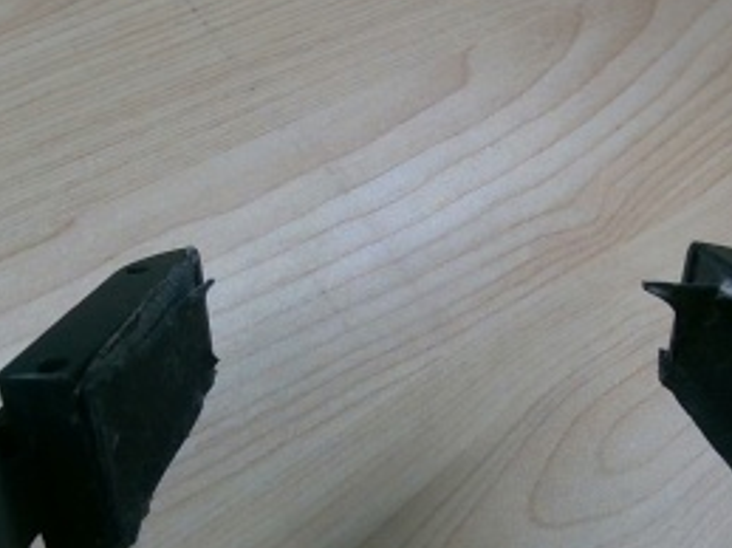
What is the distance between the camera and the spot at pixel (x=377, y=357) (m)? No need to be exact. 0.16
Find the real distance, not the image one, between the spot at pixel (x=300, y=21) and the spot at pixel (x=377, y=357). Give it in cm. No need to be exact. 12
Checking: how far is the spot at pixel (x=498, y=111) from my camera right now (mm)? 199
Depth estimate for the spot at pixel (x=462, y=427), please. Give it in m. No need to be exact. 0.15
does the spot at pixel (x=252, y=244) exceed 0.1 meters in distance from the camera yes
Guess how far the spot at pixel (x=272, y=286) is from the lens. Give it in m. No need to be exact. 0.17
